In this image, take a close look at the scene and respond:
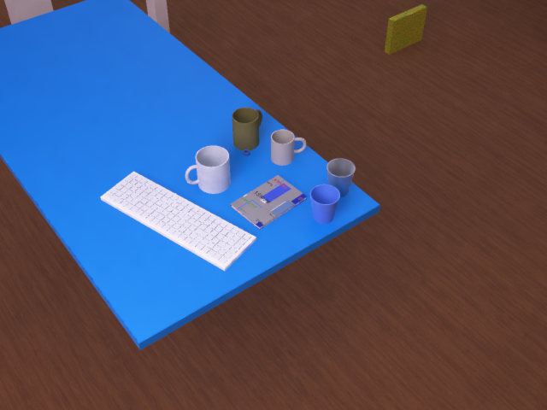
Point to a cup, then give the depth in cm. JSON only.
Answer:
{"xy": [340, 174], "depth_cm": 193.2}

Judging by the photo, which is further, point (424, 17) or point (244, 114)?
point (424, 17)

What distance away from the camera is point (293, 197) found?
1900 mm

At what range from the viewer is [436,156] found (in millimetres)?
3315

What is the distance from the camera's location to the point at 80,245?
5.868 ft

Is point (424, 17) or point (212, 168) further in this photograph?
point (424, 17)

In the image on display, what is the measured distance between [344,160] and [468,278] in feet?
3.743

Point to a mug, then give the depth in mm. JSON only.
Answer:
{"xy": [211, 175], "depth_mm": 1878}

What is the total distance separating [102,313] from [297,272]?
0.779 metres

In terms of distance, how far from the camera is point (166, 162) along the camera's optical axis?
2.018m

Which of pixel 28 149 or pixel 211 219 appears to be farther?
pixel 28 149

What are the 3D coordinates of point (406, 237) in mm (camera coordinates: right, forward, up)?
(561, 2942, -139)

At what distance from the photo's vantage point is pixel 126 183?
6.336 ft

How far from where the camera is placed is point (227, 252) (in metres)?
1.750

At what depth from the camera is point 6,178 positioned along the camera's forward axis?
10.504 ft

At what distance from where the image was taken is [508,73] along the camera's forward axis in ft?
12.498

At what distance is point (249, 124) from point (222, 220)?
1.054 feet

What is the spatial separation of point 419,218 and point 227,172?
4.463ft

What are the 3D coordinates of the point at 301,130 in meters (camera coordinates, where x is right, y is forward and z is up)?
(0.138, 3.458, 0.371)
